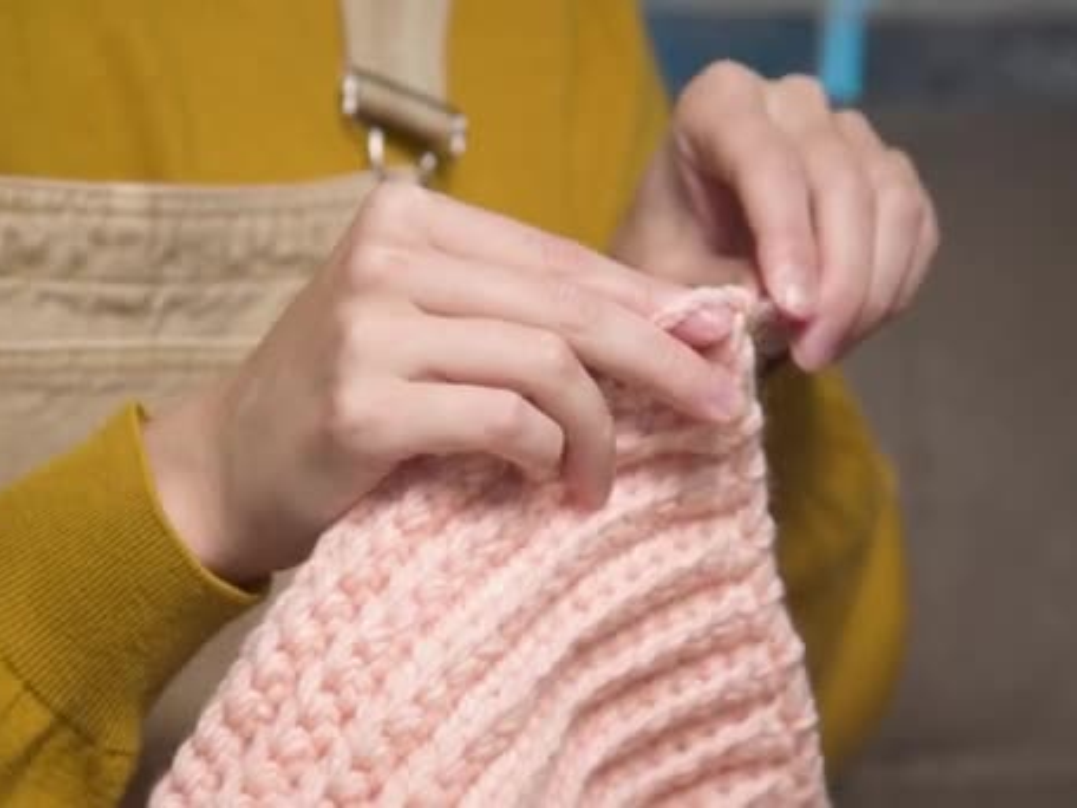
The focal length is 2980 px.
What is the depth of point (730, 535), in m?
0.742
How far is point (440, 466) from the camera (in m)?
0.714
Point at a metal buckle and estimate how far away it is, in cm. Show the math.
Position in the image: (402, 121)
Endpoints: (343, 86), (459, 154)
Size in the image = √((459 − 343)² + (154 − 86)²) = 134 px
True size ≈ 4.0 cm
Depth = focal length × true size ÷ size in the image = 2980 × 4.0 ÷ 134 = 89.0 cm
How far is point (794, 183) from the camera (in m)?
0.775
